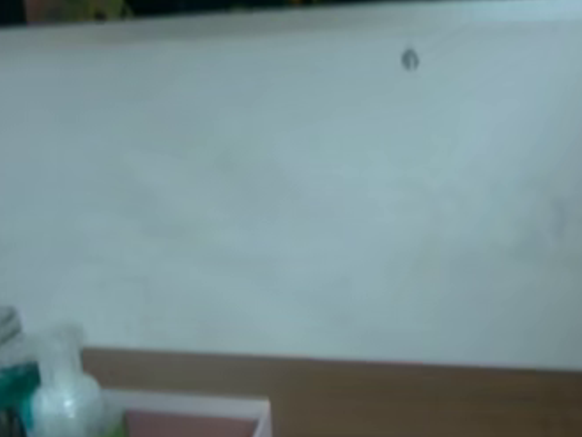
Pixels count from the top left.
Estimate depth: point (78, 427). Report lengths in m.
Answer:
0.362m
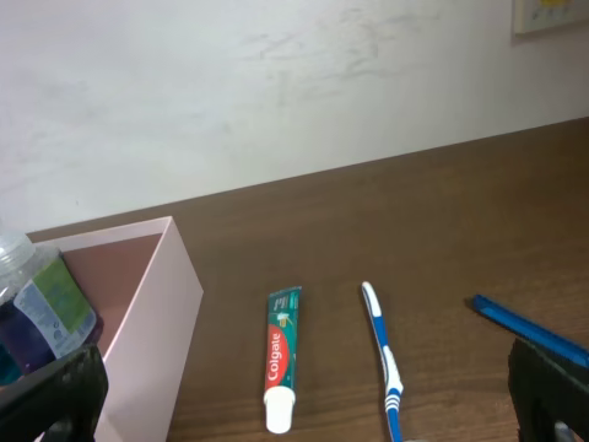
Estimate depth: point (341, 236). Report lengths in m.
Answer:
0.452m
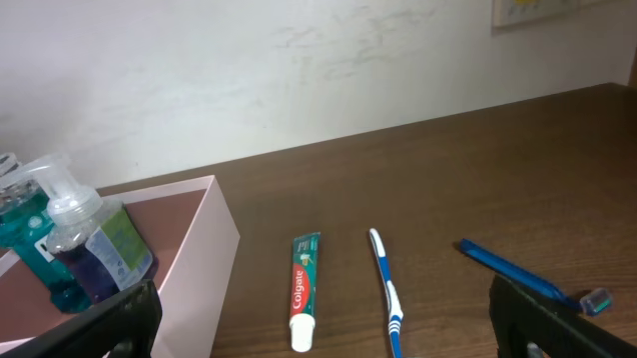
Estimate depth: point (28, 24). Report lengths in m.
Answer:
0.509m
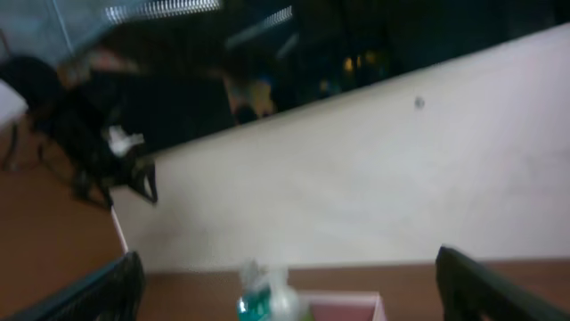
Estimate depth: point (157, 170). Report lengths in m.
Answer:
0.927m
